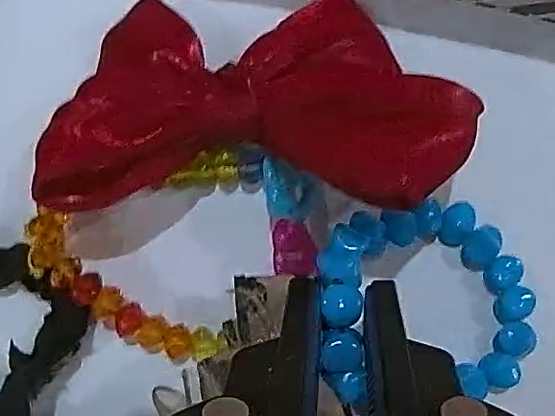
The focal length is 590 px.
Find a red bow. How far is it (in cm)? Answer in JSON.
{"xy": [320, 88], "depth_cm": 14.2}
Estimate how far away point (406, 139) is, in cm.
13.1
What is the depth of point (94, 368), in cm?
13.4
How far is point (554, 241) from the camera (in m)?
0.160
